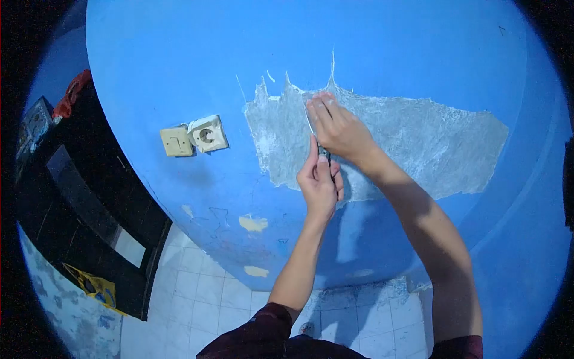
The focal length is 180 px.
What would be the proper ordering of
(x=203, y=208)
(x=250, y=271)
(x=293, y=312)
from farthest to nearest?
(x=250, y=271) → (x=203, y=208) → (x=293, y=312)

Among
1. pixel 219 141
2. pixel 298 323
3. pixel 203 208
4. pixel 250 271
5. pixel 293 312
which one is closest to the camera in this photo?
pixel 293 312

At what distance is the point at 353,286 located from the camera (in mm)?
1333

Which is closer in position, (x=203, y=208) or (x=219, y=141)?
(x=219, y=141)

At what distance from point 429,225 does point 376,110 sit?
0.836 feet

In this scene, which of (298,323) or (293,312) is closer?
(293,312)

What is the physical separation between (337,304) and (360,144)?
1455mm

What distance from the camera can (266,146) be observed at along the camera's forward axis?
0.407 m

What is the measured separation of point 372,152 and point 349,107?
4.67 inches

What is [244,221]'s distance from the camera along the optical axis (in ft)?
2.021

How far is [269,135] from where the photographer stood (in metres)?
0.390

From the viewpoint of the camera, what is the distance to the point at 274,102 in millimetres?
335

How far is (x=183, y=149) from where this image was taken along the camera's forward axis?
380mm

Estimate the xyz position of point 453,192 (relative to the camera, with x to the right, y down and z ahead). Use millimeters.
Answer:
(643, 37, 548)

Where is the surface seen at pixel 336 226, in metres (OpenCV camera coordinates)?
(0.144, 0.153, 0.643)

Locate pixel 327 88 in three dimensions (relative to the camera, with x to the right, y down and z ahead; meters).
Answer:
(0.059, -0.182, 0.313)

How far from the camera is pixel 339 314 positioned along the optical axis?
119.3 centimetres

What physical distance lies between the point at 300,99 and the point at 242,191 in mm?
307

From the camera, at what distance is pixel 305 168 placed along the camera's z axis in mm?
320

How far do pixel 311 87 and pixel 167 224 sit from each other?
2357 mm

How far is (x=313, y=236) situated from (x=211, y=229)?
51.3 cm

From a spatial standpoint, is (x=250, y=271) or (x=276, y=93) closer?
(x=276, y=93)

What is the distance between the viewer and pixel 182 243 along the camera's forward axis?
1741mm
